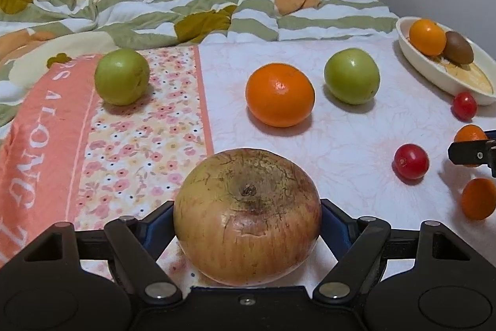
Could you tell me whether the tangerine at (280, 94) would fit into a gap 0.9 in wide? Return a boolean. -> false
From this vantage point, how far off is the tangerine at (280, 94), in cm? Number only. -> 22.8
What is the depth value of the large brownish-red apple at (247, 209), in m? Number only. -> 0.116
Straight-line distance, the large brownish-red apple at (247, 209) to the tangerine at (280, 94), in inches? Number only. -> 5.1
